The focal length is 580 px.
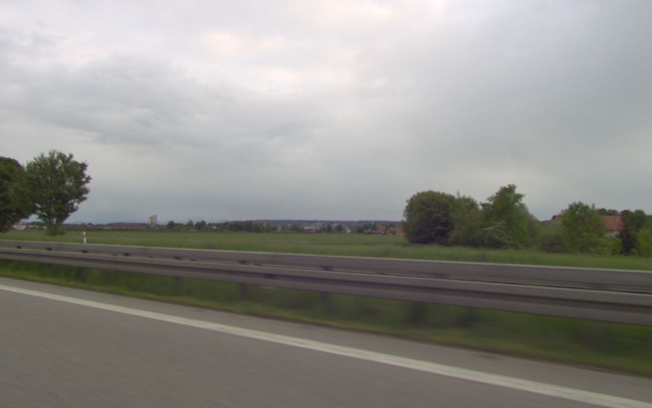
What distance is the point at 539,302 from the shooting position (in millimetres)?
7454

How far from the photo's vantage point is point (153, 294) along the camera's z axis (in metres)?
11.4

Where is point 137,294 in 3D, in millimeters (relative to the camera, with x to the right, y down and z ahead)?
(-3674, 1708, 11337)

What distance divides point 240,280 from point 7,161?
8190cm

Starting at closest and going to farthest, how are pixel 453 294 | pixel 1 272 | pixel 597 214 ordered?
pixel 453 294, pixel 1 272, pixel 597 214

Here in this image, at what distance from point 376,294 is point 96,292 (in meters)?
6.74

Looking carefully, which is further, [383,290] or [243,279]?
[243,279]

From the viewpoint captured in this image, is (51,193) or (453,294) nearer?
(453,294)

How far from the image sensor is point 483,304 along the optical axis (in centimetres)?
688

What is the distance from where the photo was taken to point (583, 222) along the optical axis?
262 ft

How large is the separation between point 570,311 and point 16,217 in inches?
3211

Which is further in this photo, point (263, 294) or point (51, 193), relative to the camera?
point (51, 193)

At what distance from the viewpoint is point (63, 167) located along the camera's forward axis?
6566 centimetres

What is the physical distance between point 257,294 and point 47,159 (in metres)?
61.2

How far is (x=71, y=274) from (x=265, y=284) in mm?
7135

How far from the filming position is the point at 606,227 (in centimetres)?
7900

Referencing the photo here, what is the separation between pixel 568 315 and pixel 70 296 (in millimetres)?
9331

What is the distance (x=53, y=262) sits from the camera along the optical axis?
47.8 feet

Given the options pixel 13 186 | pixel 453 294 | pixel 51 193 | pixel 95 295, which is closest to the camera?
pixel 453 294

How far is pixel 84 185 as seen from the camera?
218 feet

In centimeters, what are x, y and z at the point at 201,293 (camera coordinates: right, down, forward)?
(-232, 161, 1085)

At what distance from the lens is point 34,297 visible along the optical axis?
37.3 ft

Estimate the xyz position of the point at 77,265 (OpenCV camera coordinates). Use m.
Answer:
(-5.85, 1.42, 13.75)
